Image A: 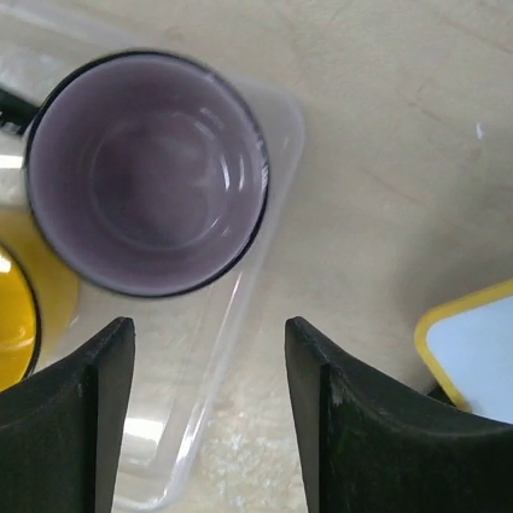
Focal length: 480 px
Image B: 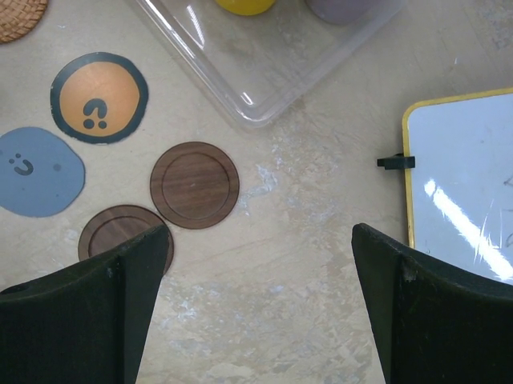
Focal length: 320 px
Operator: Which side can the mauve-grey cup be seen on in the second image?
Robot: Right
